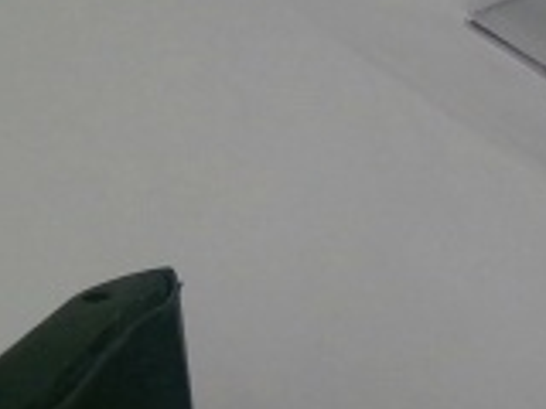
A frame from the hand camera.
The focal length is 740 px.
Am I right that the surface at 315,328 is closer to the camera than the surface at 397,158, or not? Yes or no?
Yes

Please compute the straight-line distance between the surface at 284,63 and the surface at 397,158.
5.5 centimeters

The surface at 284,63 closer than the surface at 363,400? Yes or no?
No

